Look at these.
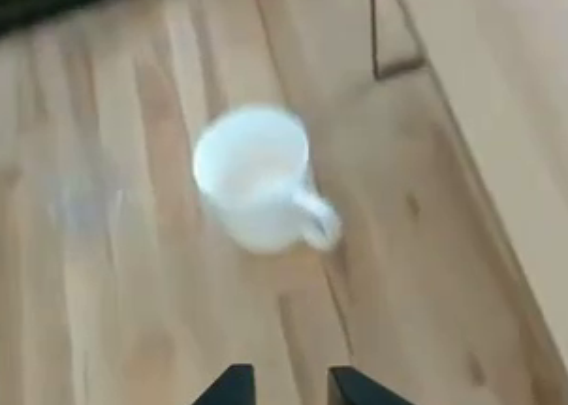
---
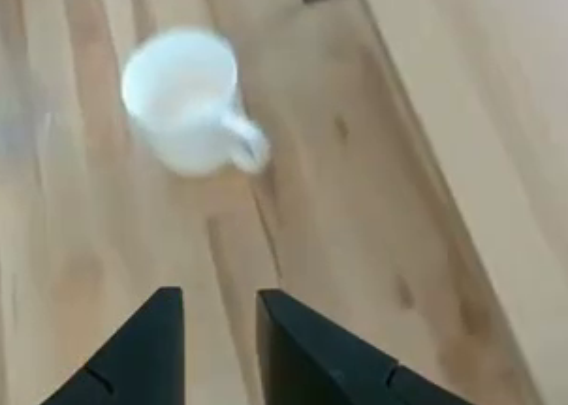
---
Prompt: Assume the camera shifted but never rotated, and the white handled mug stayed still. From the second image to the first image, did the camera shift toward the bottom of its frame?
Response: no

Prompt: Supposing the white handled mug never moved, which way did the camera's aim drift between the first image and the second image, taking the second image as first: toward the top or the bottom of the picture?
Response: the top

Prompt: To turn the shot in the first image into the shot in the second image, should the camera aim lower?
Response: yes

